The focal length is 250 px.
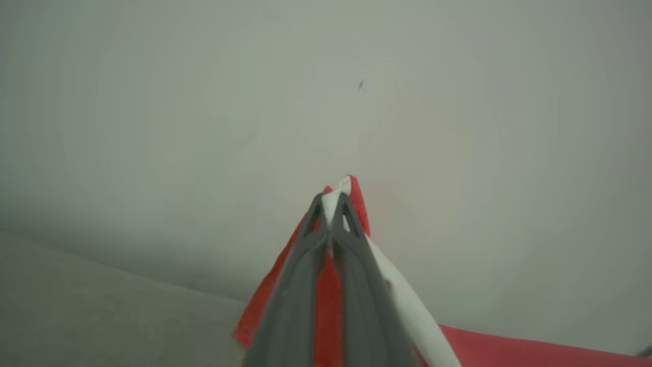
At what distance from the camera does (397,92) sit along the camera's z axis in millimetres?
294

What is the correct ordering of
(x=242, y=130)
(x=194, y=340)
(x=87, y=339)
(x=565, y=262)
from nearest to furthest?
1. (x=87, y=339)
2. (x=194, y=340)
3. (x=242, y=130)
4. (x=565, y=262)

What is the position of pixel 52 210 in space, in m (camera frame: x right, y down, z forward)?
(-0.363, 0.023, 0.311)

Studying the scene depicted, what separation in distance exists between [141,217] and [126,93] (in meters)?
0.16

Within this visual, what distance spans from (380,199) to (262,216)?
172 millimetres

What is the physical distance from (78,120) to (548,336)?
3.273ft

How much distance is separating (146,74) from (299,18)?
174 millimetres

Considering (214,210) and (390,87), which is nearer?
(390,87)

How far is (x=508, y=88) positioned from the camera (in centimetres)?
30.7

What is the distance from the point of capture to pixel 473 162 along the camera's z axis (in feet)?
1.14

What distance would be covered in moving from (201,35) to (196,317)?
0.28 m

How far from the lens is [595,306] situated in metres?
0.55

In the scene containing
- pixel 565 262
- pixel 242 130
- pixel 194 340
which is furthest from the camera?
pixel 565 262

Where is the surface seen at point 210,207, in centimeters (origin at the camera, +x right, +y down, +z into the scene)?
(-15.7, 1.8, 33.5)

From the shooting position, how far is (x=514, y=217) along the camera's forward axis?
0.40 metres

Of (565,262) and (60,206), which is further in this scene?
(565,262)

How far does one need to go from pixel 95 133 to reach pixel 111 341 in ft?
0.76

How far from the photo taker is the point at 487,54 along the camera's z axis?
0.942 feet

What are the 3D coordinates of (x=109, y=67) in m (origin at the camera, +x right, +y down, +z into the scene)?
(-0.229, -0.134, 0.251)

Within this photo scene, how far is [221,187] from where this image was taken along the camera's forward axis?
324mm

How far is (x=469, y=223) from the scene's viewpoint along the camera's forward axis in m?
0.40

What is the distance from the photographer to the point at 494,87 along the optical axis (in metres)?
0.30

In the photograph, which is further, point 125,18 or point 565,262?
point 565,262
